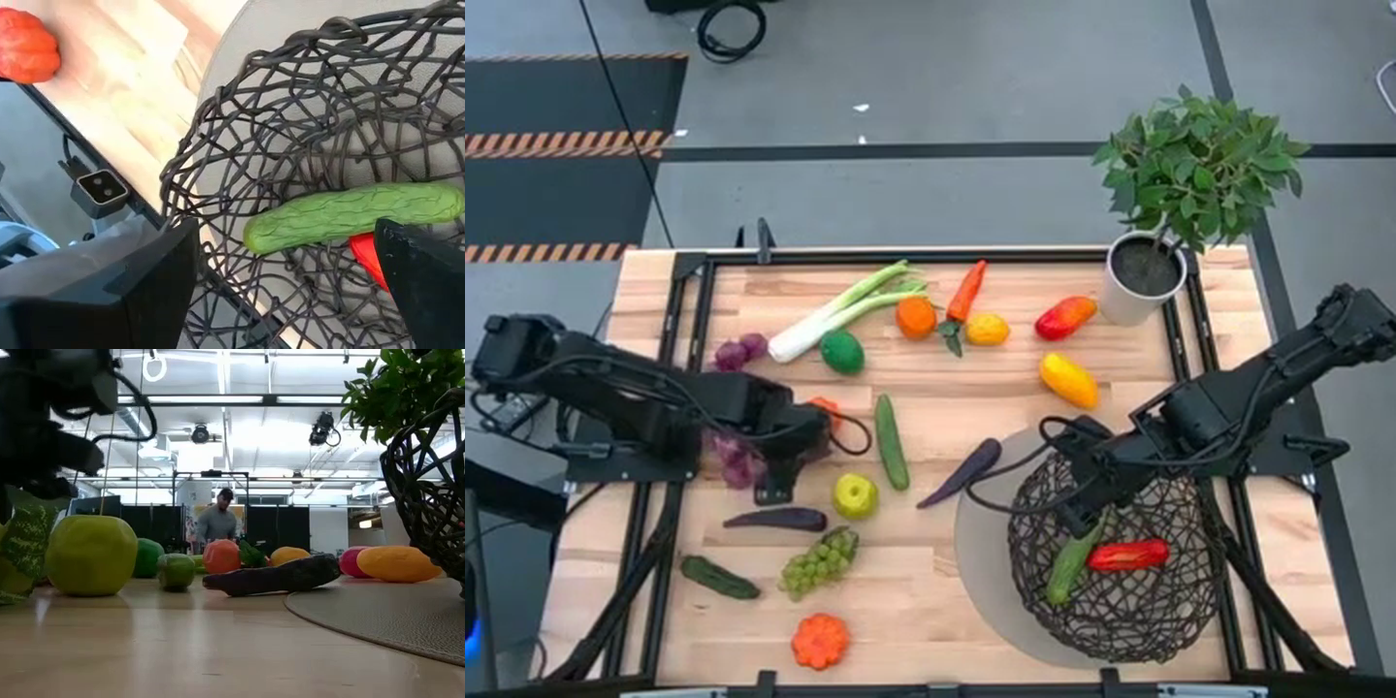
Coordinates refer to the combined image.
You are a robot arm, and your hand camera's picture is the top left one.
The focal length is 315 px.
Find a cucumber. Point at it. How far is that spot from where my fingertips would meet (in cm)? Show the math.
Where the fingertips would meet: pixel (292, 230), depth ~ 10.9 cm
Cucumber: pixel (354, 217), depth ~ 22.6 cm
Ahead = object depth - fingertip depth = 22.6 - 10.9 = 11.7 cm
Right of the fingertips ~ 5.6 cm
Down from the fingertips ~ 1.0 cm
Straight-line distance = sqrt(ahead**2 + right**2 + down**2) = sqrt(11.7**2 + 5.6**2 + 1.0**2) = 13.0 cm
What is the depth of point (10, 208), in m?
2.06
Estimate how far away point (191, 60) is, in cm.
30.4
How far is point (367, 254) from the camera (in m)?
0.24
